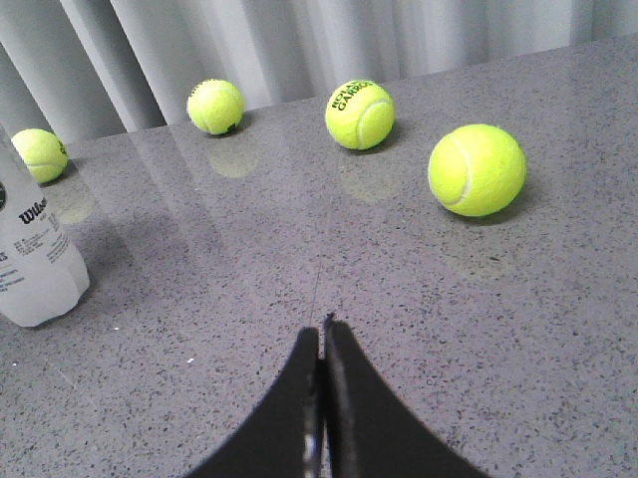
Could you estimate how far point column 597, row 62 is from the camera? 0.513 metres
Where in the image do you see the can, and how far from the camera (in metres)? column 35, row 259, 0.353 metres
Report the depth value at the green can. I don't see the green can anywhere in the frame.
